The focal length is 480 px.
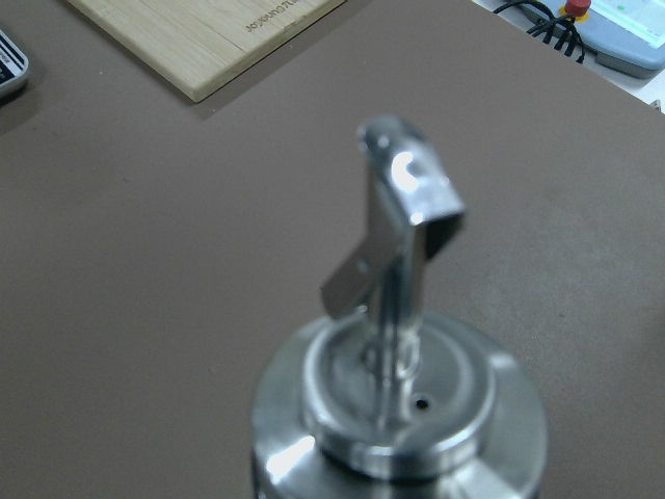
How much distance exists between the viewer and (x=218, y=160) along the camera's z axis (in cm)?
40.3

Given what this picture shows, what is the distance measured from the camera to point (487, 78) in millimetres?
453

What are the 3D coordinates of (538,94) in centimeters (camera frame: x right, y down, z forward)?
(19.0, -14.3, 44.5)

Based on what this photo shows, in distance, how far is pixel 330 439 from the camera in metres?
0.138

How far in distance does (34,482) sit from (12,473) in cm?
1.5

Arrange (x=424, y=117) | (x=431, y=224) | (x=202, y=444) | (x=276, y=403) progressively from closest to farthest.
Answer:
(x=431, y=224), (x=276, y=403), (x=202, y=444), (x=424, y=117)

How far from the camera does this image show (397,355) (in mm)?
143

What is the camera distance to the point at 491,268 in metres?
0.361

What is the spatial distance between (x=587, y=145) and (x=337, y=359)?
1.206ft

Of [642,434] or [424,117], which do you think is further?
[424,117]

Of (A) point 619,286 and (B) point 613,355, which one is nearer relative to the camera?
(B) point 613,355

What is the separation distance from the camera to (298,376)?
0.156 meters

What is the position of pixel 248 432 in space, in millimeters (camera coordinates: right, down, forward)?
(-54, 117, 304)

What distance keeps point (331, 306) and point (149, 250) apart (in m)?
0.250

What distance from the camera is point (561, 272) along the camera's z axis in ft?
1.182

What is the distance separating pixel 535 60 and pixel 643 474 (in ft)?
1.194

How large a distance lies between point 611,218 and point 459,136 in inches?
5.47

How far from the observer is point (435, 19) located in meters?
0.492

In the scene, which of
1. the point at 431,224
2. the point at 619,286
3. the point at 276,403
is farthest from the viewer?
the point at 619,286

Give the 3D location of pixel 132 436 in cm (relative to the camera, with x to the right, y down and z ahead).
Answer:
(-12.6, 11.8, 30.1)

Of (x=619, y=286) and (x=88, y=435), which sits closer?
(x=88, y=435)

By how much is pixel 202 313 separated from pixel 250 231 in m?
0.073

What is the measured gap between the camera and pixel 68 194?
38.4 cm
